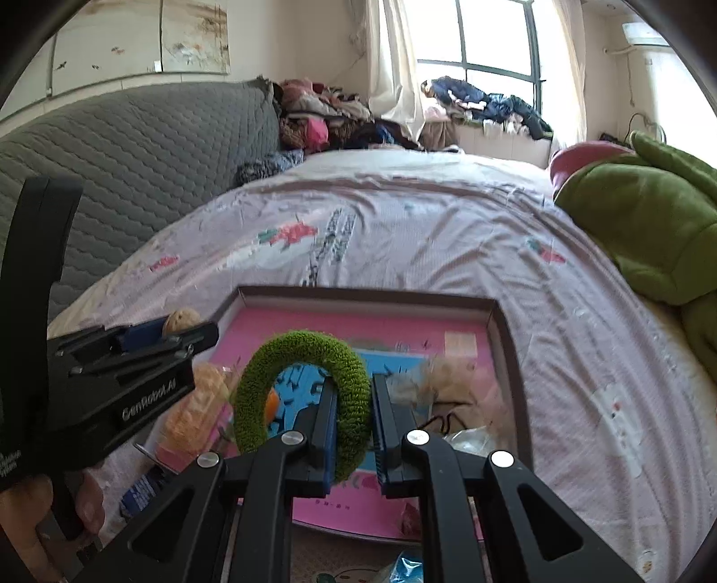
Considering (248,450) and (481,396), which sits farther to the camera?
(481,396)

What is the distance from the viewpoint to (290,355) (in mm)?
126

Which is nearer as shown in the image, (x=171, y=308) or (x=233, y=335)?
(x=233, y=335)

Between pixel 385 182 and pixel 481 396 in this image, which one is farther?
pixel 385 182

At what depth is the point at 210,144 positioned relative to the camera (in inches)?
33.89

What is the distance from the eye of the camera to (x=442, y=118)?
1.878 meters

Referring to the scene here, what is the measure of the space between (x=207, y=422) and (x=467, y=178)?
92.0 centimetres

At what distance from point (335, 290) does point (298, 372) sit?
10.0 cm

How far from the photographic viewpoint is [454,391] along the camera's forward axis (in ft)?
0.550

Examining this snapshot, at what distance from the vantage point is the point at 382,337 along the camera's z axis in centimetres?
27.3

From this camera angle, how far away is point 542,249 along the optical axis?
1.220 ft

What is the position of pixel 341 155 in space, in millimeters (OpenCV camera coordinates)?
(-77, -825, 1266)

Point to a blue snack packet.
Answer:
(139, 491)

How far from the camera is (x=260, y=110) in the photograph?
1144mm

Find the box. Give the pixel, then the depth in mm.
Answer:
[498,310], 251 mm

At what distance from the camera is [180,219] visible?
712 millimetres

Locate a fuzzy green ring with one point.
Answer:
[300, 348]

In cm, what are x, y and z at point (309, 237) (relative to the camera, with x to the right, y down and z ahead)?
(-8.0, -12.9, 45.4)

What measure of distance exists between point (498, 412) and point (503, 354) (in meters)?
0.070

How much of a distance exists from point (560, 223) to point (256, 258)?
0.572m
